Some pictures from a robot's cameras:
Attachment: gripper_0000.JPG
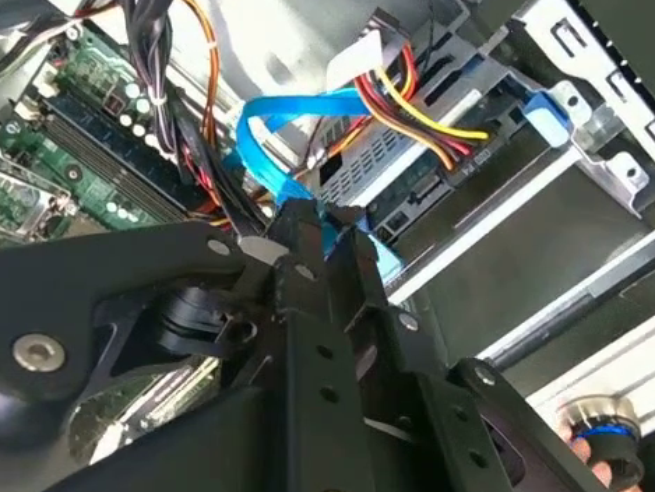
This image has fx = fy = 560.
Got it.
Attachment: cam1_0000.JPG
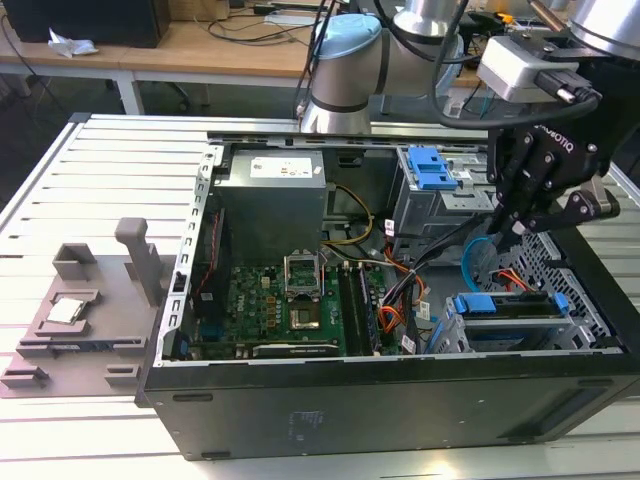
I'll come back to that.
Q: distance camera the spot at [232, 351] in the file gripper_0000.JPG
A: Close to 0.109 m.
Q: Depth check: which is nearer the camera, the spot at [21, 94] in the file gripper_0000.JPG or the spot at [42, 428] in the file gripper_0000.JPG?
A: The nearer one is the spot at [42, 428] in the file gripper_0000.JPG.
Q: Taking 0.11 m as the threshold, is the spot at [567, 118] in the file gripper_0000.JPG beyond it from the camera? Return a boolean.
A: True
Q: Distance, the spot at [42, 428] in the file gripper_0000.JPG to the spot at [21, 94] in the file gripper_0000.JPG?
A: Approximately 0.300 m.
